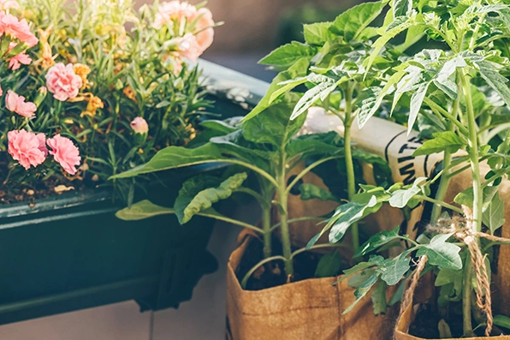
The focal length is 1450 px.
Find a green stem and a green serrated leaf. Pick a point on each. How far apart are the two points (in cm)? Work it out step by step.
Green stem: at (475, 205), depth ≈ 145.2 cm
Green serrated leaf: at (204, 193), depth ≈ 159.6 cm
Offset across the image ≈ 29.3 cm
Depth offset = 159.6 − 145.2 = 14.4 cm
Distance = √(offset across the image² + depth offset²) = √(29.3² + 14.4²) = 32.6 cm
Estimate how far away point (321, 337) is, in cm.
164.2
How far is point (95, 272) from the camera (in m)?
1.759
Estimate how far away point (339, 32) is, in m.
1.522
